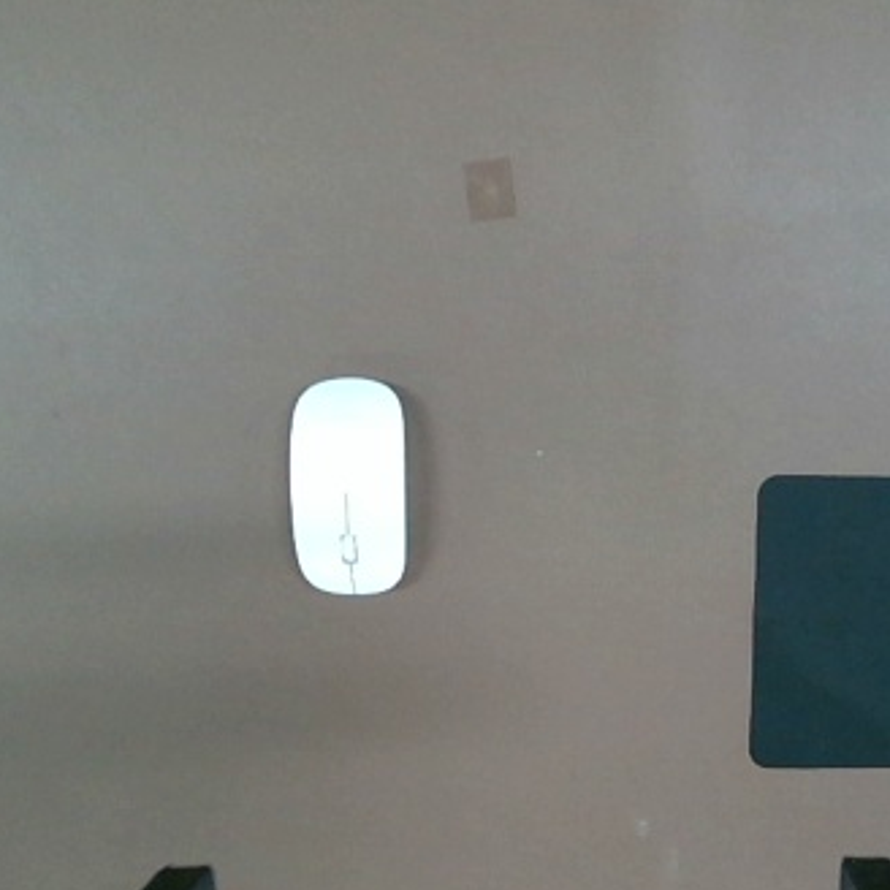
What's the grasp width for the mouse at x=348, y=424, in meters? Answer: 0.058
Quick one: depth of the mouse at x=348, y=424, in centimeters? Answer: 53.3
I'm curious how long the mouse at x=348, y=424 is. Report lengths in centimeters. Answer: 11.2
